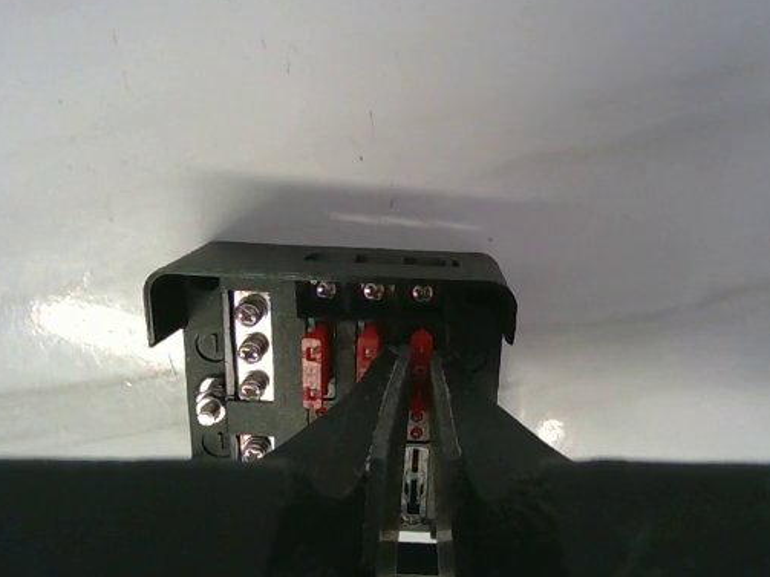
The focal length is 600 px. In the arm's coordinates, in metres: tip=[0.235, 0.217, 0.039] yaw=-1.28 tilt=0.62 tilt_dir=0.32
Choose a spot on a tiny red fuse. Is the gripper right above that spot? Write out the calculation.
Tiny red fuse: pixel (319, 354)
Spot straight below the gripper: (407, 361)
Offset right in the image ≈ -0.023 m
Offset up in the image ≈ 0.001 m
Image right, in the arm's axes = (cos(yaw), sin(yaw)) = (cos(-1.28), sin(-1.28)) = (0.287, -0.958)
Image up, in the arm's axes = (-sin(yaw), cos(yaw)) = (0.958, 0.287)
Move = offset right × image right + offset up × image up = -0.023 × (0.287, -0.958) + 0.001 × (0.958, 0.287) = (-0.006, 0.022) m
Goal = tip + move = (0.235, 0.217) + (-0.006, 0.022) = (0.229, 0.239) m
Distance to move = √((-0.006)² + 0.022²) = 0.023 m
Lined up (within 0.02 m)? 0.023 ≥ 0.02, so no
